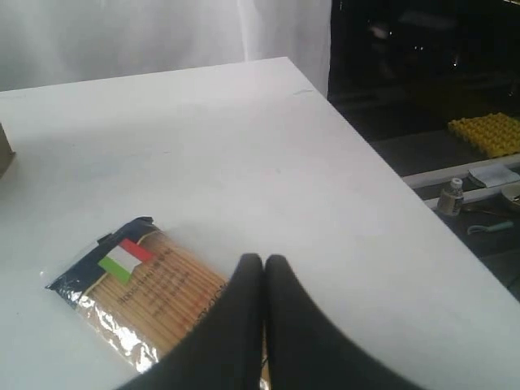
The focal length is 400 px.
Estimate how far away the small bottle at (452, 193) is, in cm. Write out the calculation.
True size: about 9.8 cm
Opposite edges: (446, 215), (457, 178)
Size in pixels = sqrt((457 - 446)^2 + (215 - 178)^2) = 39 px
Distance from the camera = focal length * true size / size in pixels = 400 * 9.8 / 39 = 100.5 cm
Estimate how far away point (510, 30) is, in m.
1.79
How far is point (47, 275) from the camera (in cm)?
34.5
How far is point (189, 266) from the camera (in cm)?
31.1
